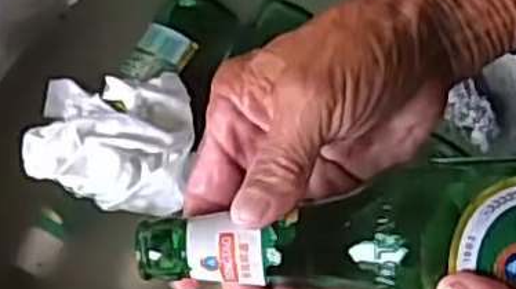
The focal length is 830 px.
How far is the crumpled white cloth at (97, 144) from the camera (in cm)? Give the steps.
Opposite edges: (21, 144), (193, 144)
Physical size: about 11.7 cm
Size in pixels = 193 - 21 = 172 px
Distance = focal length * physical size / size in pixels = 830 * 11.7 / 172 = 56.5 cm
